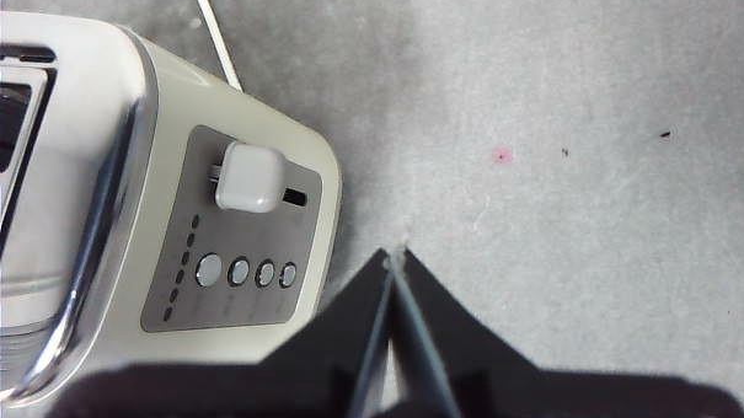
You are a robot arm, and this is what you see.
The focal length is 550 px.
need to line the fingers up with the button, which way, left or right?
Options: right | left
left
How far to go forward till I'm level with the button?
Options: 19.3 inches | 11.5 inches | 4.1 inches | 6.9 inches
4.1 inches
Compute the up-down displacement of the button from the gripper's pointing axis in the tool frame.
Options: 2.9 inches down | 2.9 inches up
2.9 inches down
